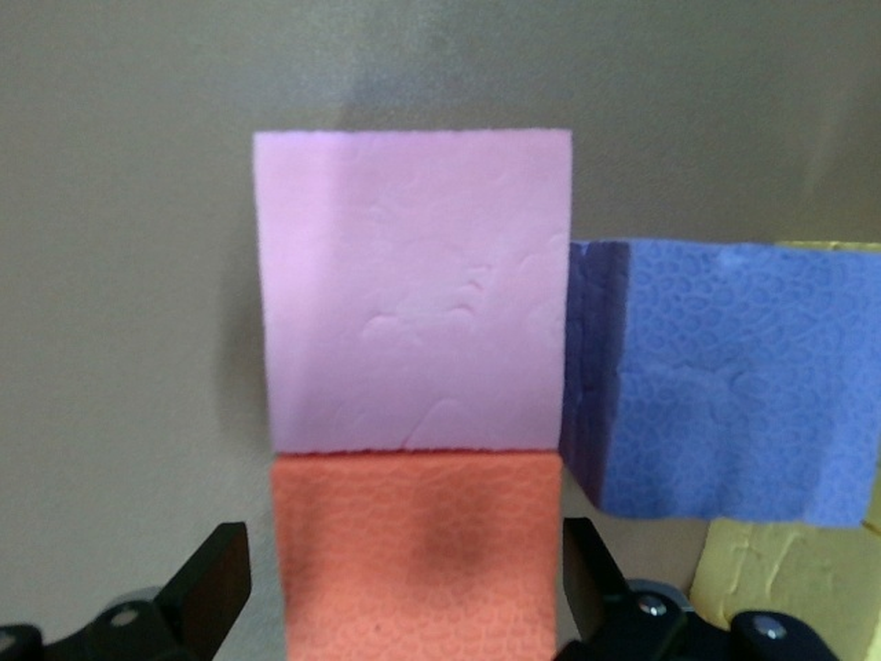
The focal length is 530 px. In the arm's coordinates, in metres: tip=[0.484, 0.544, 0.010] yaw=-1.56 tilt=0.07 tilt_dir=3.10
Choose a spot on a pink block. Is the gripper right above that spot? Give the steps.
Pink block: pixel (413, 289)
Going straight down, the gripper lands at: (408, 526)
Gap right in the image: about 0.006 m
Gap up in the image: about 0.078 m
Image right, in the arm's axes = (cos(yaw), sin(yaw)) = (cos(-1.56), sin(-1.56)) = (0.011, -1.000)
Image up, in the arm's axes = (-sin(yaw), cos(yaw)) = (1.000, 0.011)
Move = gap right * image right + gap up * image up = 0.006 * (0.011, -1.000) + 0.078 * (1.000, 0.011) = (0.078, -0.005) m
New position = tip + move = (0.484, 0.544) + (0.078, -0.005) = (0.562, 0.539) m
Length of the move = sqrt(0.078^2 + (-0.005)^2) = 0.078 m
Lined up (within 0.02 m)? 0.078 >= 0.02, so no
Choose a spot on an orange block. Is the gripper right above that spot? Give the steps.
Orange block: pixel (420, 551)
Going straight down, the gripper lands at: (408, 526)
Gap right in the image: about 0.006 m
Gap up in the image: about 0.025 m (as if seen from straight overhead; perspective puts the point's pixel below the landing spot)
Image right, in the arm's axes = (cos(yaw), sin(yaw)) = (cos(-1.56), sin(-1.56)) = (0.011, -1.000)
Image up, in the arm's axes = (-sin(yaw), cos(yaw)) = (1.000, 0.011)
Move = gap right * image right + gap up * image up = 0.006 * (0.011, -1.000) + 0.025 * (1.000, 0.011) = (0.025, -0.006) m
New position = tip + move = (0.484, 0.544) + (0.025, -0.006) = (0.509, 0.538) m
Length of the move = sqrt(0.025^2 + (-0.006)^2) = 0.026 m
Lined up (within 0.02 m)? 0.026 >= 0.02, so no
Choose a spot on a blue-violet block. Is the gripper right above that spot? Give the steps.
Blue-violet block: pixel (723, 379)
Going straight down, the gripper lands at: (408, 526)
Gap right in the image: about 0.067 m
Gap up in the image: about 0.059 m
Image right, in the arm's axes = (cos(yaw), sin(yaw)) = (cos(-1.56), sin(-1.56)) = (0.011, -1.000)
Image up, in the arm's axes = (-sin(yaw), cos(yaw)) = (1.000, 0.011)
Move = gap right * image right + gap up * image up = 0.067 * (0.011, -1.000) + 0.059 * (1.000, 0.011) = (0.060, -0.066) m
New position = tip + move = (0.484, 0.544) + (0.060, -0.066) = (0.544, 0.478) m
Length of the move = sqrt(0.060^2 + (-0.066)^2) = 0.089 m
Lined up (within 0.02 m)? 0.089 >= 0.02, so no
